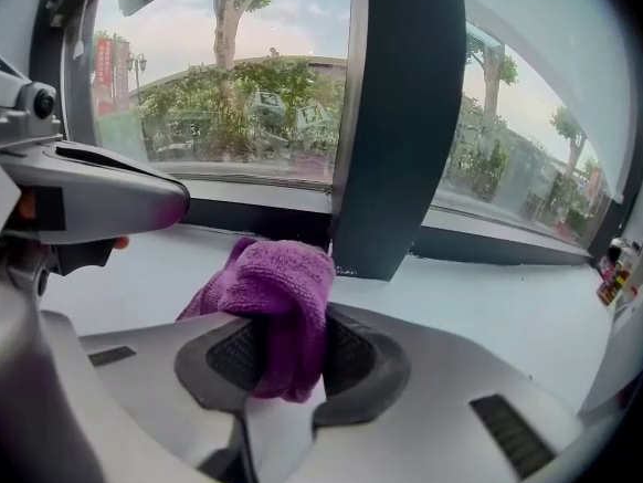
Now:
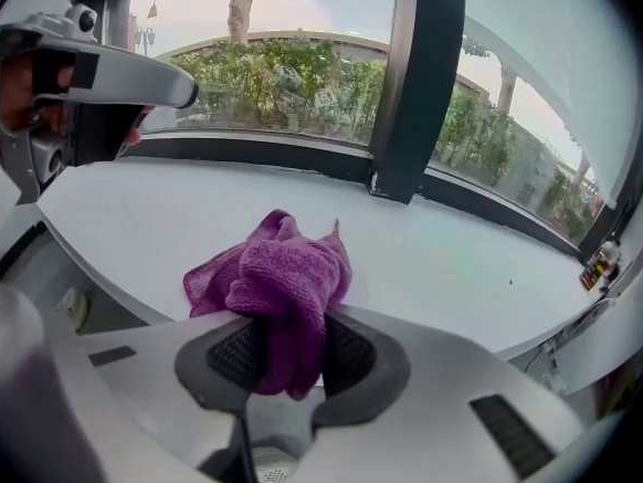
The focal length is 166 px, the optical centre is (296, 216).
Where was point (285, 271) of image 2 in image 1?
on the gripper
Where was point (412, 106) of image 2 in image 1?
[386, 121]
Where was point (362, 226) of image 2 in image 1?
hidden
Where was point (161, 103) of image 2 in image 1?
moved
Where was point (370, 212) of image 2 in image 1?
hidden
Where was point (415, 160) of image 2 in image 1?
[399, 221]
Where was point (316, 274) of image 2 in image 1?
on the gripper
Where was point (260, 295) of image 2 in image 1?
on the gripper
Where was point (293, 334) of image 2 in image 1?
on the gripper
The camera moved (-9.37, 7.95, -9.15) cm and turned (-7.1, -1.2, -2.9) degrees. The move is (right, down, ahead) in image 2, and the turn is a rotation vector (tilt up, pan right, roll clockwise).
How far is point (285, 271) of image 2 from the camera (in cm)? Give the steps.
In image 1: it moves with the camera, so can't triangulate
Depth by eye ≈ 8.0 cm
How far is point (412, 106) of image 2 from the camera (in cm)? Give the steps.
In image 1: (386, 121)
Lens distortion: too large to triangulate
Depth by eye ≈ 17.8 cm
